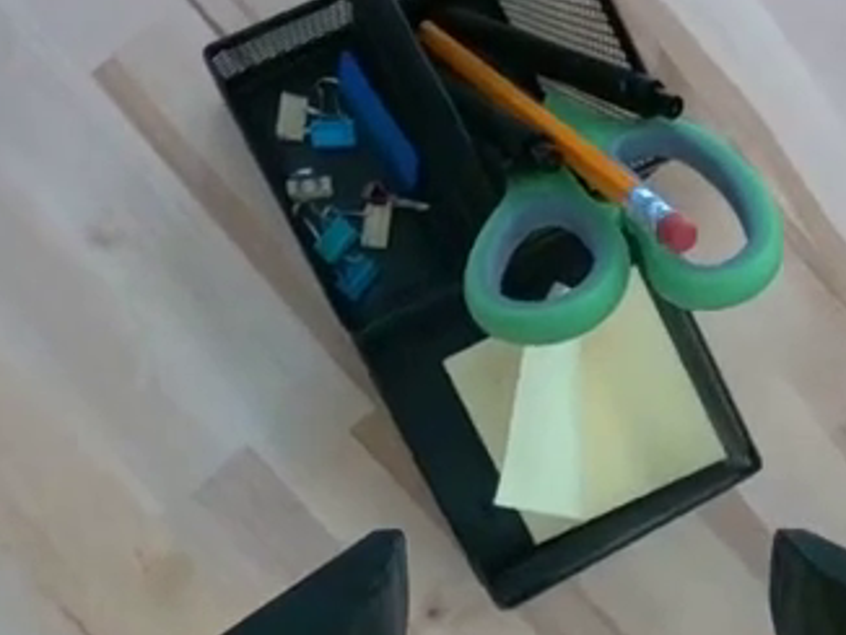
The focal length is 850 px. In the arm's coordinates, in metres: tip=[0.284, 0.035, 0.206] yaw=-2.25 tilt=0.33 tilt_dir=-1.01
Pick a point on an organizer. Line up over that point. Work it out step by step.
Organizer: pixel (411, 325)
Spot straight below the gripper: (507, 455)
Offset right in the image ≈ -0.032 m
Offset up in the image ≈ 0.044 m
Image right, in the arm's axes = (cos(yaw), sin(yaw)) = (cos(-2.25), sin(-2.25)) = (-0.628, -0.778)
Image up, in the arm's axes = (-sin(yaw), cos(yaw)) = (0.778, -0.628)
Move = offset right × image right + offset up × image up = -0.032 × (-0.628, -0.778) + 0.044 × (0.778, -0.628) = (0.054, -0.003) m
Target = tip + move = (0.284, 0.035) + (0.054, -0.003) = (0.338, 0.032) m
Length of the move = √(0.054² + (-0.003)²) = 0.054 m
Lined up before the move (within 0.02 m)? 0.054 ≥ 0.02, so no
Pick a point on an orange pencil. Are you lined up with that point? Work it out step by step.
Orange pencil: pixel (618, 182)
Spot straight below the gripper: (507, 455)
Offset right in the image ≈ 0.018 m
Offset up in the image ≈ 0.068 m
Image right, in the arm's axes = (cos(yaw), sin(yaw)) = (cos(-2.25), sin(-2.25)) = (-0.628, -0.778)
Image up, in the arm's axes = (-sin(yaw), cos(yaw)) = (0.778, -0.628)
Move = offset right × image right + offset up × image up = 0.018 × (-0.628, -0.778) + 0.068 × (0.778, -0.628) = (0.042, -0.057) m
Target = tip + move = (0.284, 0.035) + (0.042, -0.057) = (0.326, -0.022) m
Length of the move = √(0.042² + (-0.057)²) = 0.071 m
Lined up (within 0.02 m)? 0.071 ≥ 0.02, so no
